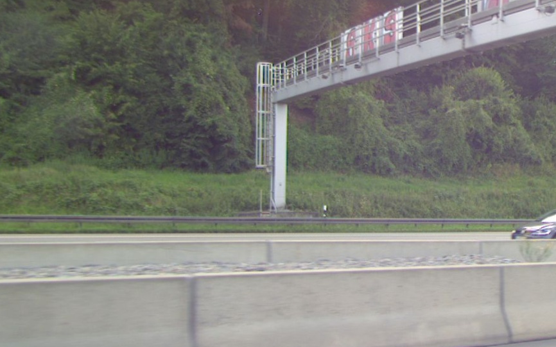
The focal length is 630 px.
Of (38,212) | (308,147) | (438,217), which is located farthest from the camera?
(308,147)

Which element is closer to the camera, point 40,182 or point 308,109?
point 40,182

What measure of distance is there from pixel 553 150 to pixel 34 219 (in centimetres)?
4607

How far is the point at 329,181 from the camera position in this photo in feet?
139

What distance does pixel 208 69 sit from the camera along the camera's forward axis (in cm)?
4481

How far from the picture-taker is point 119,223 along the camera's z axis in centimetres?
3061

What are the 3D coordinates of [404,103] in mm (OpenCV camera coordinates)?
(11201, -6026, 55461)

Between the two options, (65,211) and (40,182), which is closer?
(65,211)

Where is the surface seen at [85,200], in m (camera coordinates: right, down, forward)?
(-9.15, 1.34, 33.53)

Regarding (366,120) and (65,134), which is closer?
(65,134)

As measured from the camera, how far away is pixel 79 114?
42935 millimetres

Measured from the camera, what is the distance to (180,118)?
43.8 meters

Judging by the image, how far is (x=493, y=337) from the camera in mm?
6731

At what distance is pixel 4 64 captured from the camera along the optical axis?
44360 mm

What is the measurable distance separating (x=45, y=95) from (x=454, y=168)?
99.0 feet

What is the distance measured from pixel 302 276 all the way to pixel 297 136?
41746mm

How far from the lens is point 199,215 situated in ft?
105

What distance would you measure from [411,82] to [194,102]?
2775 cm

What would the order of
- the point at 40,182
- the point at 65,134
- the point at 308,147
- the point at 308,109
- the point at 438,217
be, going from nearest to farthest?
the point at 40,182, the point at 438,217, the point at 65,134, the point at 308,147, the point at 308,109

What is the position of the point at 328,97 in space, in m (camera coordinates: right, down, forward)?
(4.15, -5.87, 51.65)

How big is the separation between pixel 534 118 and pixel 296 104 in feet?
78.3

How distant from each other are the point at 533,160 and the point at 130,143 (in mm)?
34983

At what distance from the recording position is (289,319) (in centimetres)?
612
